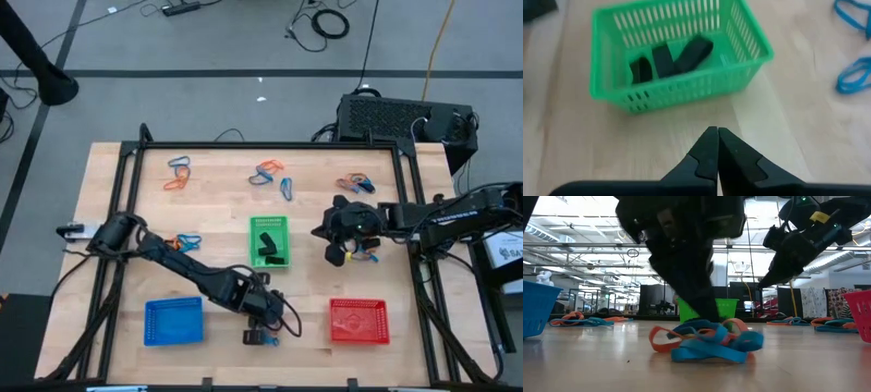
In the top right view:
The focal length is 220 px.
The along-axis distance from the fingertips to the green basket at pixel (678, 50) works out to 0.163 m.
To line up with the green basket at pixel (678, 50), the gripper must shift left.
